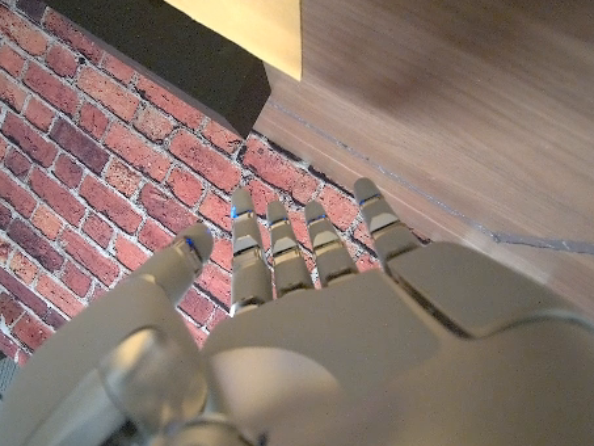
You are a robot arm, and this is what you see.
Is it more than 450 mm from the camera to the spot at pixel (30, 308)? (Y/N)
Y.
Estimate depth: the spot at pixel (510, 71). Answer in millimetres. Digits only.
124
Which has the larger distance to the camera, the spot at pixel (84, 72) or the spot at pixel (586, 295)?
spot at pixel (84, 72)
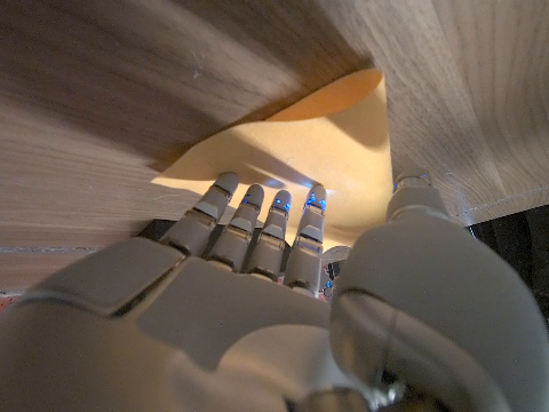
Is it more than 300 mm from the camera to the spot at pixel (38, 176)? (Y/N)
N.
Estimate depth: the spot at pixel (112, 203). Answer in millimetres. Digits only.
152
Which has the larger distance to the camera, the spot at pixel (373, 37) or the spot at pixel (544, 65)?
spot at pixel (544, 65)
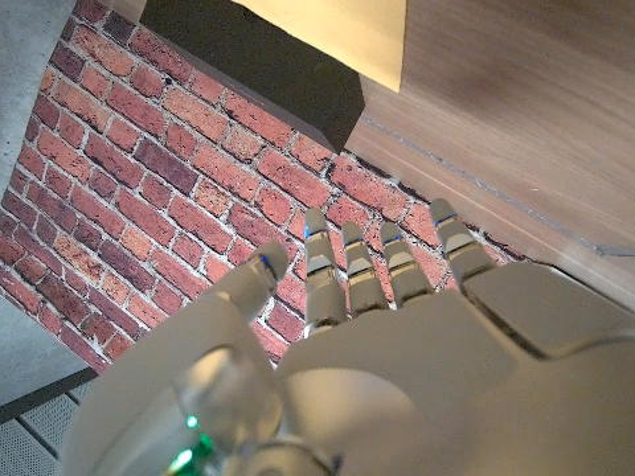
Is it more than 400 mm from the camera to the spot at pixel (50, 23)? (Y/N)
Y.
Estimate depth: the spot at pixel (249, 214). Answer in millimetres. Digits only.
691
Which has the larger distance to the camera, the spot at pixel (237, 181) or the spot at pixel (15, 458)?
spot at pixel (15, 458)
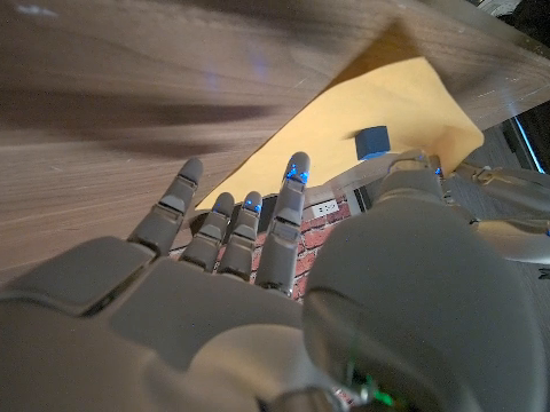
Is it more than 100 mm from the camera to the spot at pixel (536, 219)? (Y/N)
Y.
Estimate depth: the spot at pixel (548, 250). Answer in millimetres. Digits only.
256
